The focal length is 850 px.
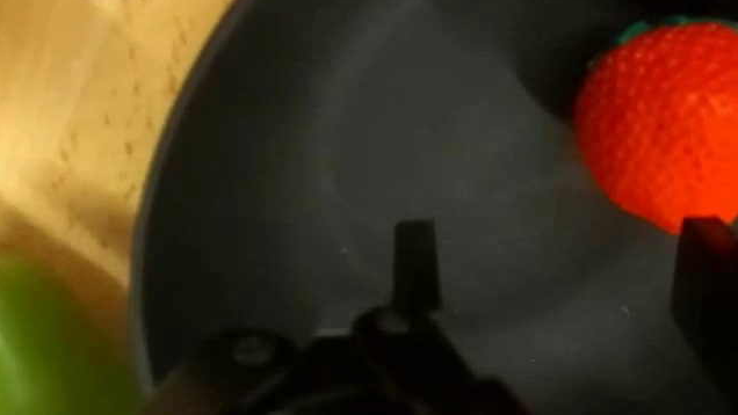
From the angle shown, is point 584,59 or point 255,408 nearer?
point 255,408

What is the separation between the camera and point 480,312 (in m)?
0.219

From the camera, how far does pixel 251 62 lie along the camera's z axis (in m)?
0.147

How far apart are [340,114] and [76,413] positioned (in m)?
0.083

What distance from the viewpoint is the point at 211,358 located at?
11.4 cm

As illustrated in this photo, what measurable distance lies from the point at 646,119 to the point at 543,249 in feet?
0.197

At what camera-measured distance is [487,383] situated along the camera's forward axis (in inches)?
3.93

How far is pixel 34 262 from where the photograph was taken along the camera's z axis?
0.640 ft

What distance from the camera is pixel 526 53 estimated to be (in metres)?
0.196

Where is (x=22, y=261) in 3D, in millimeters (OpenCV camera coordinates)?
(-72, 12, 185)

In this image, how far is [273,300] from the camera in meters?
0.190

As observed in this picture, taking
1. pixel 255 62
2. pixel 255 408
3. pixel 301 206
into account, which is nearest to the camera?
pixel 255 408

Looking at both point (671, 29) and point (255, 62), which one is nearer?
point (255, 62)

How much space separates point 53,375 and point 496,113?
4.39 inches

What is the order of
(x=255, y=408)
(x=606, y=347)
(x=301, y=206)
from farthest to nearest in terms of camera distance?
(x=606, y=347) → (x=301, y=206) → (x=255, y=408)

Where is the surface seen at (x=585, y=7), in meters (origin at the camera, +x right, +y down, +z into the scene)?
(0.049, -0.046, 0.192)

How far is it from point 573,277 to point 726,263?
2.89 inches

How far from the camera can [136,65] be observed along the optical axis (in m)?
0.184

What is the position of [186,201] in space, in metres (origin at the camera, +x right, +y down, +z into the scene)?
(-0.031, -0.001, 0.151)

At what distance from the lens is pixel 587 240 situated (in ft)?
0.725

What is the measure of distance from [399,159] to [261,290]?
0.045 metres

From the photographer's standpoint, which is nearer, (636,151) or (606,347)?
(636,151)

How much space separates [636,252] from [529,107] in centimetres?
5.4
